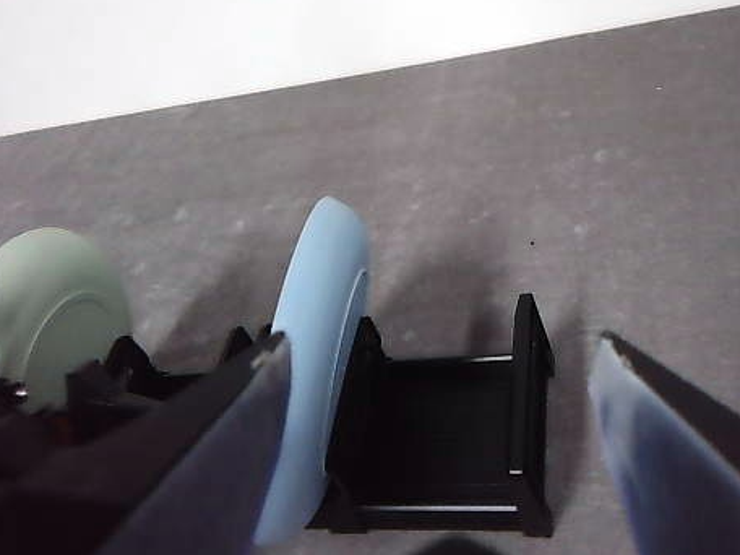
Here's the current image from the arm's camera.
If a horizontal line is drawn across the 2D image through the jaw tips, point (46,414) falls below it.
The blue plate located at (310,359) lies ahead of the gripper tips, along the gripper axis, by 0.184 m.
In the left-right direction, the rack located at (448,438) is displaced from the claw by 0.003 m right.
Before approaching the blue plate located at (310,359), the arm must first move 0.063 m left and 0.121 m down.
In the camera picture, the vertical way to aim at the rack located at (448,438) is down.
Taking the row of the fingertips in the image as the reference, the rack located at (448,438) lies below it.
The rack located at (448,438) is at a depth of 0.482 m.
